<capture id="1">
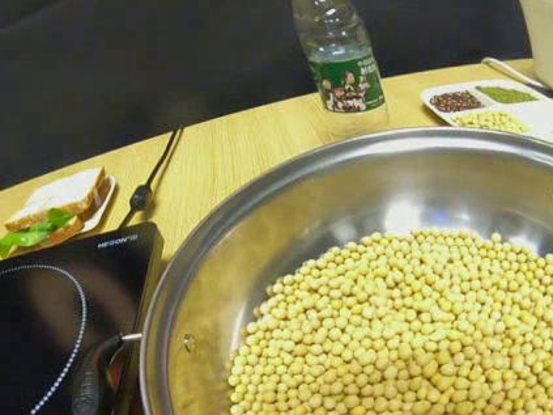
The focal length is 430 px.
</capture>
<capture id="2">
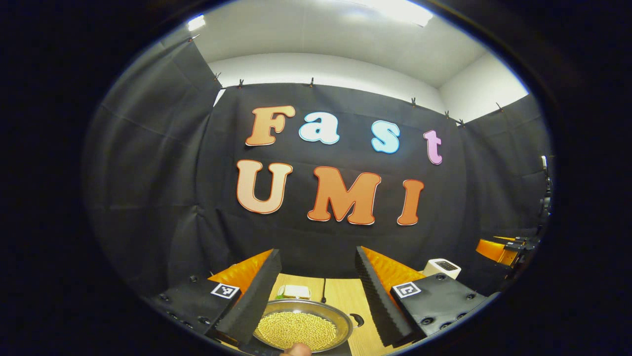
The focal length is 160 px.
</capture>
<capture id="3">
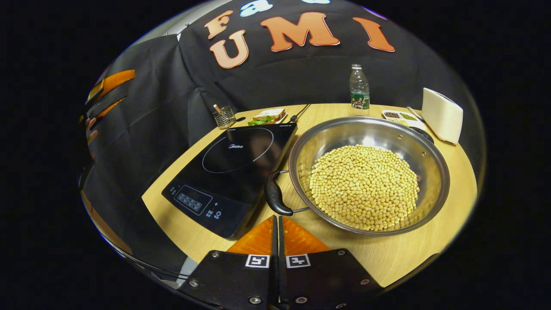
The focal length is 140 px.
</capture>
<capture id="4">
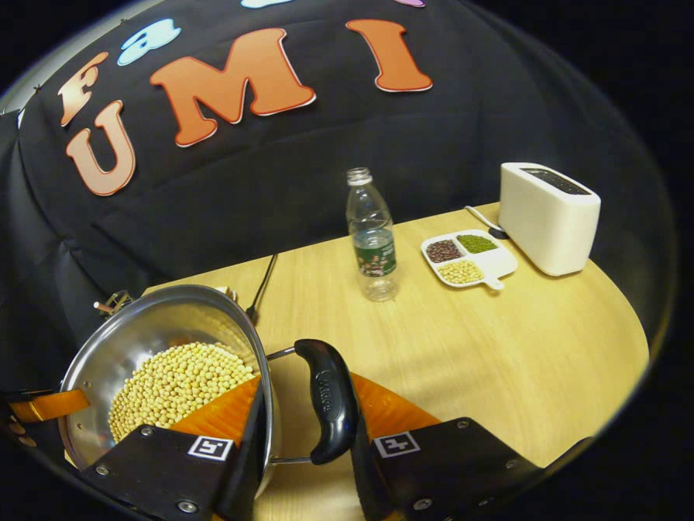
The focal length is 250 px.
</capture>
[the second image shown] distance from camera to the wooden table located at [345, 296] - 50.6 cm
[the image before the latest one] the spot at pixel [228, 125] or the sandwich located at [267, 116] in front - The sandwich located at [267, 116]
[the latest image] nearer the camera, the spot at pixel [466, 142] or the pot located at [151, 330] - The pot located at [151, 330]
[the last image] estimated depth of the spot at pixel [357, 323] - 36.4 cm
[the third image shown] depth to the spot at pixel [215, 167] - 28.9 cm
